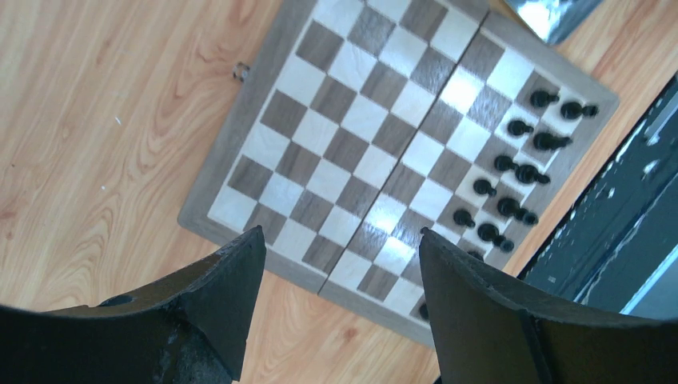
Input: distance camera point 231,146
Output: 11.4 inches
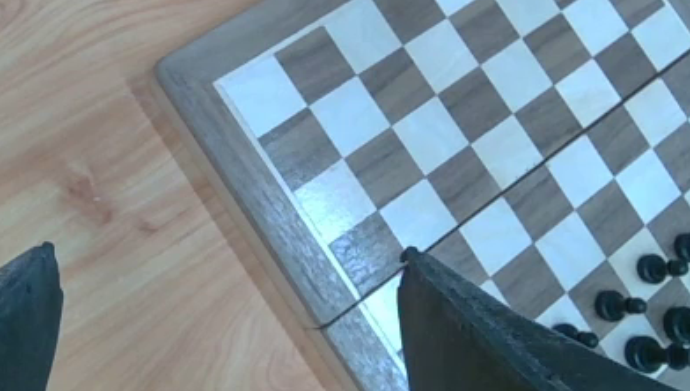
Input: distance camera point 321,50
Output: 14.6 inches
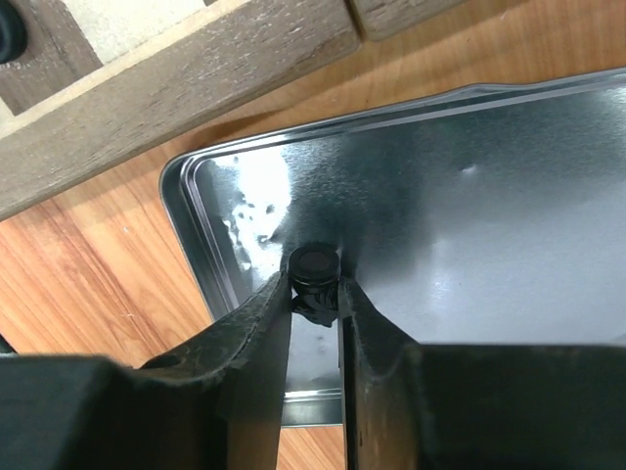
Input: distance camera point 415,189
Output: 5.1 inches
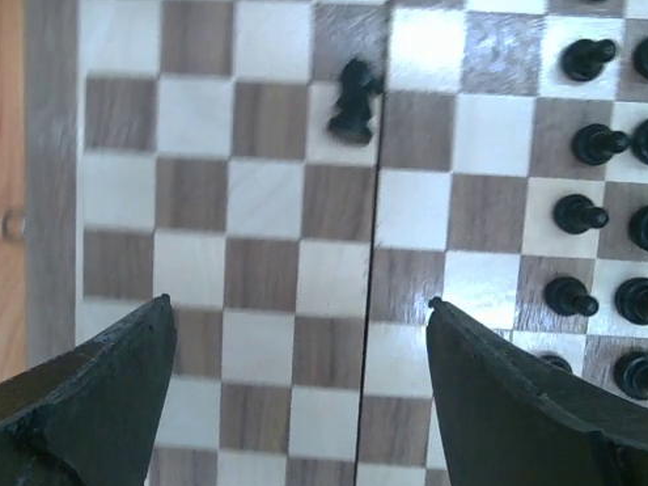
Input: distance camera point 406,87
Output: 8.6 inches
